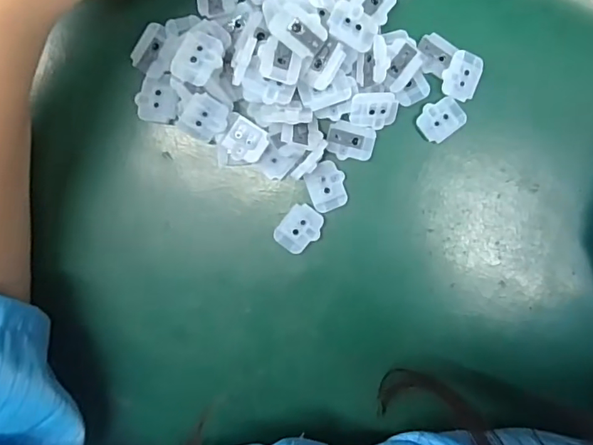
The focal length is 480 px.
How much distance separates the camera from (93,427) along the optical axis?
23.8 centimetres

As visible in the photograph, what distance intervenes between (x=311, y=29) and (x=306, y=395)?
16.2cm

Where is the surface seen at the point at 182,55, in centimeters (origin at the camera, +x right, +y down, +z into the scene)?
(-4.5, -6.8, 19.9)

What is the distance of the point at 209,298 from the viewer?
0.228 metres

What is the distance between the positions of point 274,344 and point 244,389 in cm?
2.4

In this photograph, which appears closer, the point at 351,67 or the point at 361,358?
the point at 351,67

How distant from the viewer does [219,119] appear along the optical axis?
207mm

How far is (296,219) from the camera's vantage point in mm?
218

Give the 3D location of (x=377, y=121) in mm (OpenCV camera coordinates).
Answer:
(37, -45, 208)

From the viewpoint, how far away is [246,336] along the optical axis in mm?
230

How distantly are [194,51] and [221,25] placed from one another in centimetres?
2.2

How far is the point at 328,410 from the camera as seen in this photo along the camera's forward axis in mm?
232

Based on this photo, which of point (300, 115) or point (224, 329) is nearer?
point (300, 115)

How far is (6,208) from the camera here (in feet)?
0.641

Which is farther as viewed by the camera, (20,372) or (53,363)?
(53,363)

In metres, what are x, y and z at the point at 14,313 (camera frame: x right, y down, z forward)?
(-0.099, 0.031, 0.200)

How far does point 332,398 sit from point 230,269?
76mm

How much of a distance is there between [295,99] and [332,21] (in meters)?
0.036

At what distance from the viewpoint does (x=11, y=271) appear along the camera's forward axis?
0.207m

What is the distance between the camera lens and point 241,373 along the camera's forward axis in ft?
0.764

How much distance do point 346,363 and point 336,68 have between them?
0.437ft
